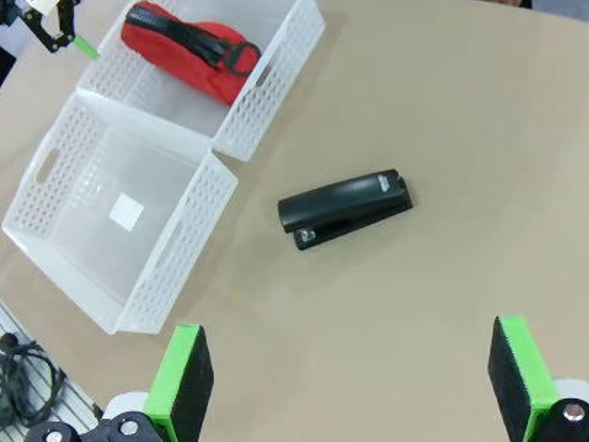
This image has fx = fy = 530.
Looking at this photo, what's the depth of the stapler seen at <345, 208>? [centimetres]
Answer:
That's 46.1 cm.
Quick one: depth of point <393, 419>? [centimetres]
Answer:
Somewhere near 42.5 cm.
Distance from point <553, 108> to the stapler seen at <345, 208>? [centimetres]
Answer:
About 21.8 cm.
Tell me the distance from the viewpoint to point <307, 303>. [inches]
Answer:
The depth is 19.5 in.
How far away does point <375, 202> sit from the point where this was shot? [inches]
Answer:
Looks like 18.1 in.
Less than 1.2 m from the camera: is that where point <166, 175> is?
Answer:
Yes
